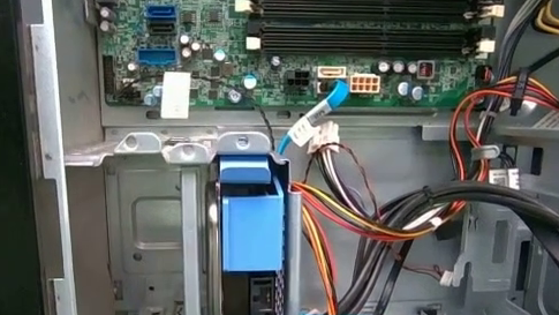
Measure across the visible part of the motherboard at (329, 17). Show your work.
Physical size ≈ 23.2 cm
Opposite edges: (98, 17), (491, 17)
Size in pixels = 491 − 98 = 393 px
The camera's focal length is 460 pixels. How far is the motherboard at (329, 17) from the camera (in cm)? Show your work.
Distance = focal length × physical size ÷ size in pixels = 460 × 23.2 ÷ 393 = 27.2 cm
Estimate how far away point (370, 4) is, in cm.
27.3
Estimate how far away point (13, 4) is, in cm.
12.3
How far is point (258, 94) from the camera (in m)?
0.28
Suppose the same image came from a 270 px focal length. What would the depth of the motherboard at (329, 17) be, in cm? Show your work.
Distance = focal length × physical size ÷ size in pixels = 270 × 23.2 ÷ 393 = 15.9 cm
